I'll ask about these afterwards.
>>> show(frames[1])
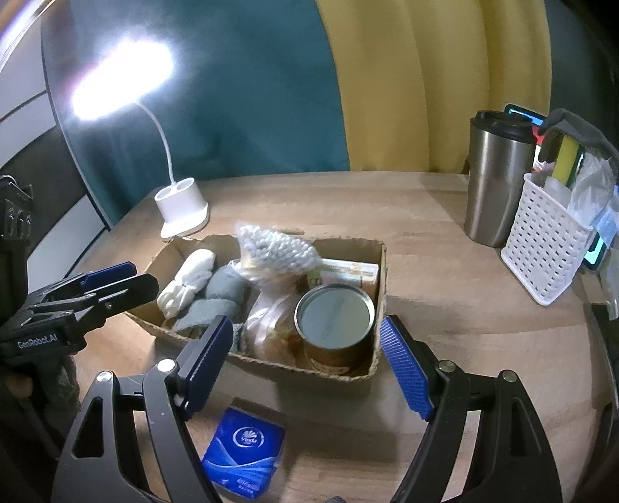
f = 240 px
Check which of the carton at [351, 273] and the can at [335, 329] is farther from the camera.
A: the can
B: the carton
B

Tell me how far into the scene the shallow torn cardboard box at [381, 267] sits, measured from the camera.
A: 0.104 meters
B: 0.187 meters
B

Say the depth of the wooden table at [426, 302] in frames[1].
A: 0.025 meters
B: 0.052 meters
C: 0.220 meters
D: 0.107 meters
C

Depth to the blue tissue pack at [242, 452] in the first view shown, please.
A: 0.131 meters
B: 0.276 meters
A

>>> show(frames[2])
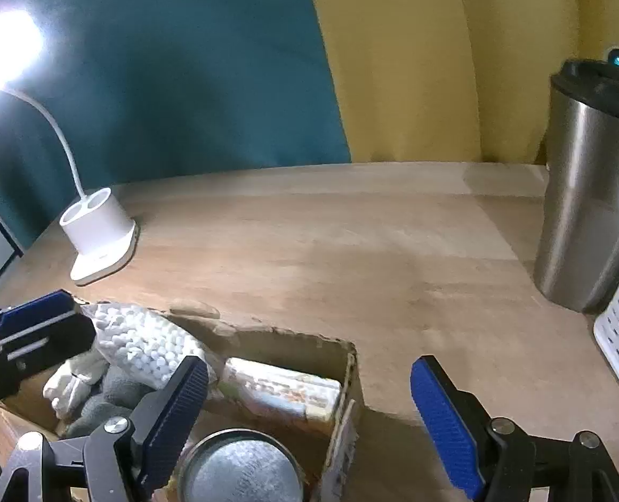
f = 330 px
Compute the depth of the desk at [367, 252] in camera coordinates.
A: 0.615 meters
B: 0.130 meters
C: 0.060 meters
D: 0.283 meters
D

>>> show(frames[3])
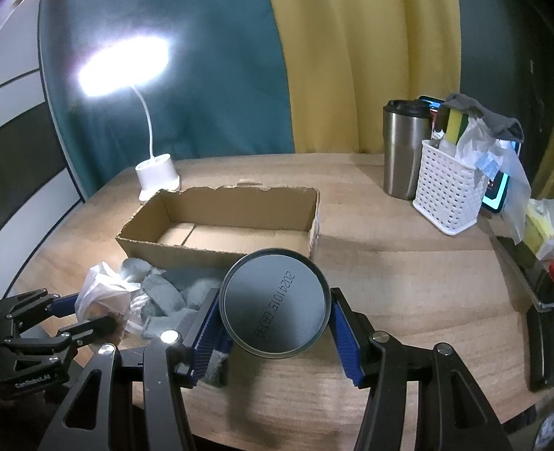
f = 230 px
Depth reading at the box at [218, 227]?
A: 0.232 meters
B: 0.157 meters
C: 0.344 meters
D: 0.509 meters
C

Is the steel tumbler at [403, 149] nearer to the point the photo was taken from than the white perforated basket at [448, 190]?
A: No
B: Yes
A

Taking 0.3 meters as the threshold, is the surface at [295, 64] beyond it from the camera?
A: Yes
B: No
A

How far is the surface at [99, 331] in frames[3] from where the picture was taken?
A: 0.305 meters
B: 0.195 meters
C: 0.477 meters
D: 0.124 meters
D

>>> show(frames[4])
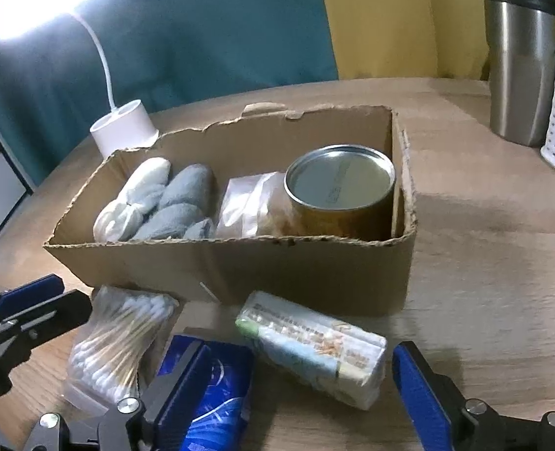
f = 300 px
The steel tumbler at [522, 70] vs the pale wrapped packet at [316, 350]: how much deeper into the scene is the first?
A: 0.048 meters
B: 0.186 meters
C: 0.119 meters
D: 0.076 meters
D

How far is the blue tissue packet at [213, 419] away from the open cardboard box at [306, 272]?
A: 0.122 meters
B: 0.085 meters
B

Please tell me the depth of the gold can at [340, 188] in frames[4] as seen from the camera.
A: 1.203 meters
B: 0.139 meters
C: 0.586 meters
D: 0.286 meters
B

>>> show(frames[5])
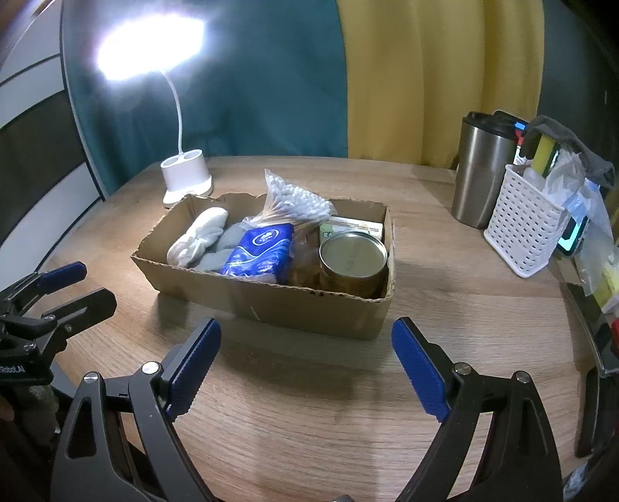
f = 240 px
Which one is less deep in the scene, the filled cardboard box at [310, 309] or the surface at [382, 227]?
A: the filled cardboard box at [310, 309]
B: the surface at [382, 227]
A

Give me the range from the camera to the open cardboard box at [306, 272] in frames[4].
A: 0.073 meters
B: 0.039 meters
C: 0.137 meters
C

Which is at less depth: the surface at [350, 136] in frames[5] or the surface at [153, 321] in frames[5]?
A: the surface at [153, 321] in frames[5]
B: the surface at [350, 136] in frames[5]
A

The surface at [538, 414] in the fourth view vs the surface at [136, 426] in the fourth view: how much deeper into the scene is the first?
0.022 meters

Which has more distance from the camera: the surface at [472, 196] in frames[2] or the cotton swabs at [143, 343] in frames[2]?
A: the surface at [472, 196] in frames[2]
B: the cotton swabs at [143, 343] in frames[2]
A

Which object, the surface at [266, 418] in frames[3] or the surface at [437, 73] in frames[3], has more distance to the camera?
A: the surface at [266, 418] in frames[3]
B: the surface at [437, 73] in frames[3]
B

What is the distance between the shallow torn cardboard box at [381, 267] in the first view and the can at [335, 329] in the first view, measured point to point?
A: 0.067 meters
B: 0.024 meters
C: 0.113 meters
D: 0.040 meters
A

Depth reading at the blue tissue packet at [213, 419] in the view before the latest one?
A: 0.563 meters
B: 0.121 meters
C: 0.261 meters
B

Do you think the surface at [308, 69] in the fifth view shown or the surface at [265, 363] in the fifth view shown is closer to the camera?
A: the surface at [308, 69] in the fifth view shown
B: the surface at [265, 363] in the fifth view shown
B

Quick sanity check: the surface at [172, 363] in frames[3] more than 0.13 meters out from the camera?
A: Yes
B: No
B

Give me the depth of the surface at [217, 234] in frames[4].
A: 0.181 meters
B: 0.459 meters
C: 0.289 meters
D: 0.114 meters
A

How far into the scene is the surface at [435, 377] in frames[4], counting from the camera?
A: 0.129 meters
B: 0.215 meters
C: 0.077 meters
C

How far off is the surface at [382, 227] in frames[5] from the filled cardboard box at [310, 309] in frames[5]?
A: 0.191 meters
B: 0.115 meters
B

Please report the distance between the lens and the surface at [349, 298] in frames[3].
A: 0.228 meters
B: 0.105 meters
A

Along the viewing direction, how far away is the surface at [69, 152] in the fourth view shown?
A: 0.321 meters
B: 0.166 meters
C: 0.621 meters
C

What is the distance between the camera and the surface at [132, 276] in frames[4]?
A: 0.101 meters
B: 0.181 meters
B

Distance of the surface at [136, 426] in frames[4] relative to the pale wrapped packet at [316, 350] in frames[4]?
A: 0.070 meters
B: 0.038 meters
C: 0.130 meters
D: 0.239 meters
A

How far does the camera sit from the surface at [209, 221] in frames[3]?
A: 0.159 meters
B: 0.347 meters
B

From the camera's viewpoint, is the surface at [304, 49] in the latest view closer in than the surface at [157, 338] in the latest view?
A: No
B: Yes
A

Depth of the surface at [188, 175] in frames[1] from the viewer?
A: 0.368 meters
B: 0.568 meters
B

